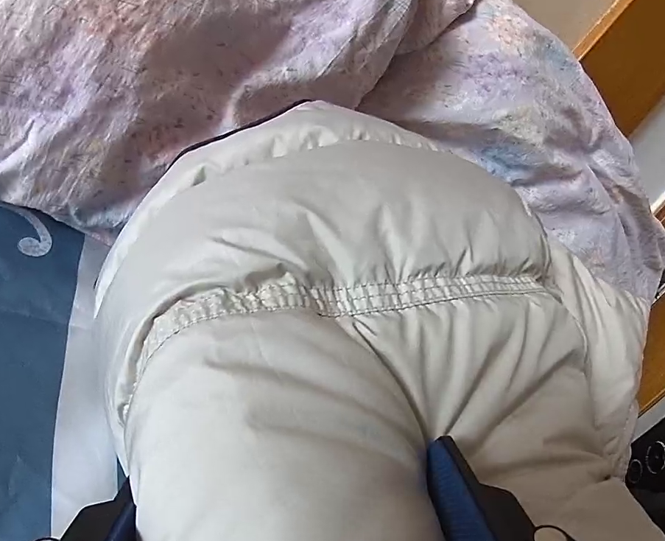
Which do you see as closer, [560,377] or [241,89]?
[560,377]

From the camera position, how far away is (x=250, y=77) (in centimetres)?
24.6

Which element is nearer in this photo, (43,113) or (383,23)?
(43,113)

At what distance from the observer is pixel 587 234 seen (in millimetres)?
418

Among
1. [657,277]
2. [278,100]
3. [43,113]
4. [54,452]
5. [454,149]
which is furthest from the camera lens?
[657,277]

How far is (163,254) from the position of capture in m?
0.11

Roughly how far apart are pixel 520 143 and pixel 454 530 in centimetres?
34.1

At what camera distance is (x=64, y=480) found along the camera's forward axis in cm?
14.0

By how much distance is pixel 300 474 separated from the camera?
0.262 ft

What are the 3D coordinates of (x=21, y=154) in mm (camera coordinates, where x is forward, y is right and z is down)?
(188, -155, -66)

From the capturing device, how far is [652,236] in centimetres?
49.2

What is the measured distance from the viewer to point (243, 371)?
93 mm

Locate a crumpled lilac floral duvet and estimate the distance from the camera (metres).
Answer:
(78, 22), 0.172 metres

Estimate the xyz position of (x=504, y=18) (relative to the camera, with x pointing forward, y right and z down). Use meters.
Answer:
(0.327, 0.148, -0.219)

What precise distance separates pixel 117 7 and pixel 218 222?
15.5 cm

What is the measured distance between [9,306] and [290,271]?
0.16m

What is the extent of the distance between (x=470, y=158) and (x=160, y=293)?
0.33 metres

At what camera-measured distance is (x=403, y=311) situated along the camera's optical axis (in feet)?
0.40
